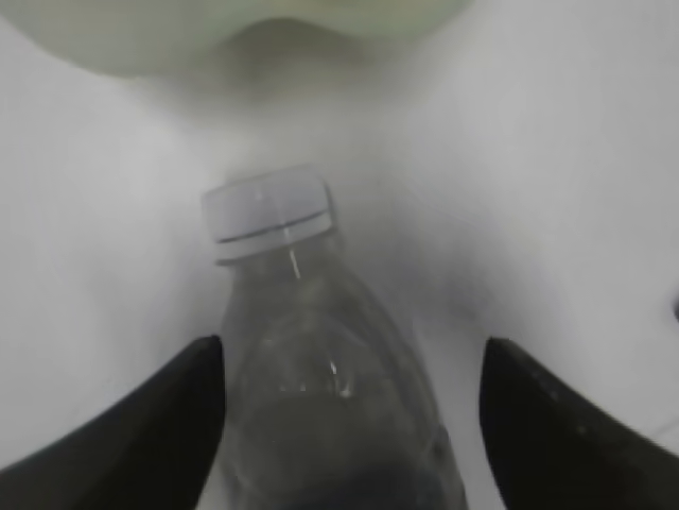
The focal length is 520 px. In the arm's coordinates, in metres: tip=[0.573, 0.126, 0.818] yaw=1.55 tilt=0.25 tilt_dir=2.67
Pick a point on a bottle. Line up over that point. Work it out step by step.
Bottle: pixel (317, 424)
Spot straight below the gripper: (334, 334)
Offset right in the image: about -0.005 m
Offset up in the image: about -0.027 m
Image right, in the arm's axes = (cos(yaw), sin(yaw)) = (cos(1.55), sin(1.55)) = (0.021, 1.000)
Image up, in the arm's axes = (-sin(yaw), cos(yaw)) = (-1.000, 0.021)
Move = offset right * image right + offset up * image up = -0.005 * (0.021, 1.000) + (-0.027) * (-1.000, 0.021) = (0.027, -0.006) m
Goal = tip + move = (0.573, 0.126) + (0.027, -0.006) = (0.600, 0.120) m
Length of the move = sqrt(0.027^2 + (-0.006)^2) = 0.028 m
Lined up before moving (within 0.02 m)? 0.028 >= 0.02, so no
